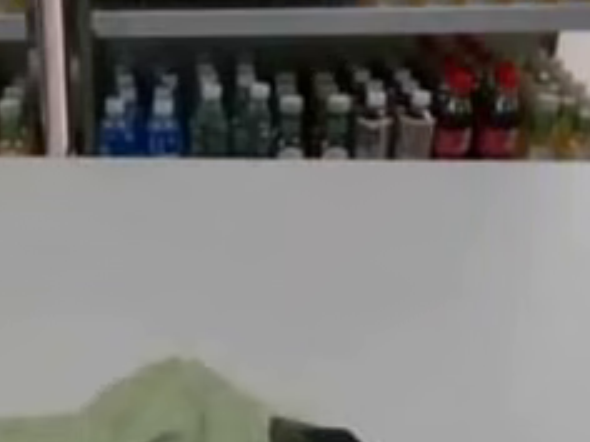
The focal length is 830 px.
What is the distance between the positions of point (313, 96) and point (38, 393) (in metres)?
1.23

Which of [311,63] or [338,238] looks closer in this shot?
[338,238]

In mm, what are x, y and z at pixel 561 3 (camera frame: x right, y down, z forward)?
(407, -337, 1460)

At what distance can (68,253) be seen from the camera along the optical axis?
1.579 feet

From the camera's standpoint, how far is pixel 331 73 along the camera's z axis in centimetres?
160.7

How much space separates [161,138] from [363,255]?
3.204 feet

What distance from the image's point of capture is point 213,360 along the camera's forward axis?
0.40 meters

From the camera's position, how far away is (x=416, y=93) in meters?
1.51

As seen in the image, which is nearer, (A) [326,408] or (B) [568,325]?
(A) [326,408]

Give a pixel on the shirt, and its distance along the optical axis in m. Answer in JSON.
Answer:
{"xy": [151, 430], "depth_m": 0.316}

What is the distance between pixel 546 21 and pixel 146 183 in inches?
40.95

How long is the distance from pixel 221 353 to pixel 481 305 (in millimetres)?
149

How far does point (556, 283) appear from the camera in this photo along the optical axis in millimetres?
498

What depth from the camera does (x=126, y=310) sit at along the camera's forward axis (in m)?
0.43

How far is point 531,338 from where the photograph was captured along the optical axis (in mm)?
445

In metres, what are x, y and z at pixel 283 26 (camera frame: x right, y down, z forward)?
(-0.026, -0.307, 1.383)

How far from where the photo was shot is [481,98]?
1.51 m

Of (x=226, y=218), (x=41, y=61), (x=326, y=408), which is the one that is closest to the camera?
(x=326, y=408)
